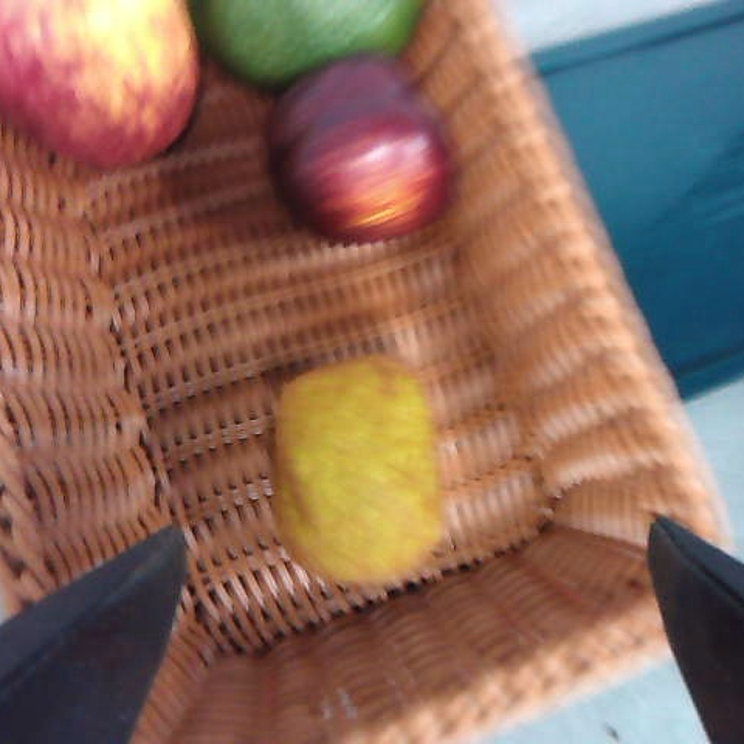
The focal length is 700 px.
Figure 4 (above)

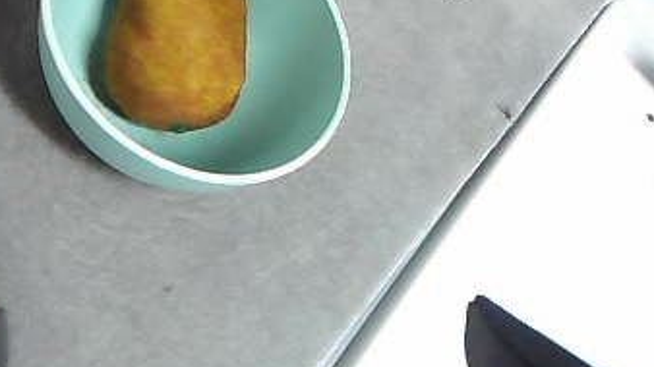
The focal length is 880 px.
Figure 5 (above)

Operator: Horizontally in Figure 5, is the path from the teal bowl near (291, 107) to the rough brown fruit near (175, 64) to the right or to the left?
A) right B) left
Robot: B) left
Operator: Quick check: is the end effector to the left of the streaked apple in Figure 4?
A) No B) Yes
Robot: A) No
